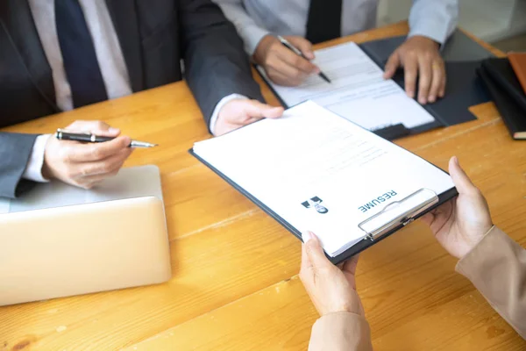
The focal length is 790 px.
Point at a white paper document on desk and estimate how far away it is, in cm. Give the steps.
Position in the image: (320, 172)
Opposite edges: (194, 147), (451, 188)
Apparent size = √((451 − 194)² + (188 − 147)²) = 260 px
Physical size ≈ 35.7 cm
Distance from the camera = focal length × physical size / apparent size = 790 × 35.7 / 260 = 108.5 cm
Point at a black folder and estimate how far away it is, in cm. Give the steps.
Position in the image: (456, 83)
Opposite edges: (268, 85), (480, 82)
Apparent size = √((480 − 268)² + (85 − 82)²) = 212 px
Physical size ≈ 38.1 cm
Distance from the camera = focal length × physical size / apparent size = 790 × 38.1 / 212 = 142.0 cm
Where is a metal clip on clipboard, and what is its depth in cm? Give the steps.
Position in the image: (399, 213)
Opposite edges: (364, 231), (436, 194)
Apparent size = √((436 − 364)² + (231 − 194)²) = 81 px
Physical size ≈ 10.3 cm
Distance from the camera = focal length × physical size / apparent size = 790 × 10.3 / 81 = 100.5 cm
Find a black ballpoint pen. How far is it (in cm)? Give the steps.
Position in the image: (95, 139)
Opposite edges: (55, 134), (156, 145)
Apparent size = √((156 − 55)² + (145 − 134)²) = 102 px
Physical size ≈ 14.5 cm
Distance from the camera = focal length × physical size / apparent size = 790 × 14.5 / 102 = 112.3 cm
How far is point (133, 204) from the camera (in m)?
0.988
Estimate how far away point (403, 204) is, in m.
1.014
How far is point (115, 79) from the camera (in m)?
1.461
